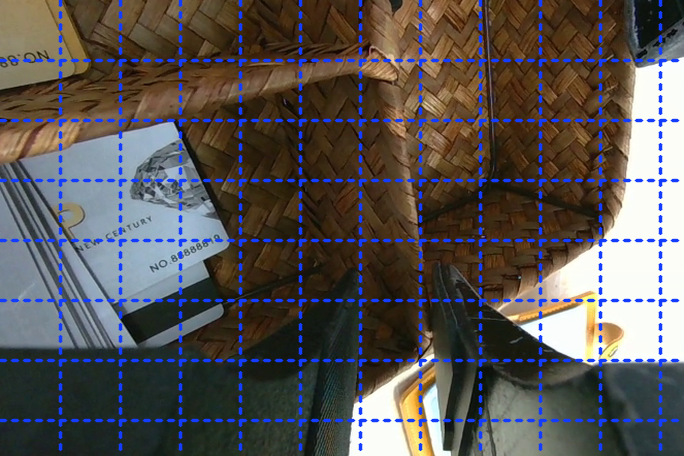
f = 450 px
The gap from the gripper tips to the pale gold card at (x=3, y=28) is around 129 millimeters.
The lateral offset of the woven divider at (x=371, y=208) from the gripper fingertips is 10 millimeters to the left.
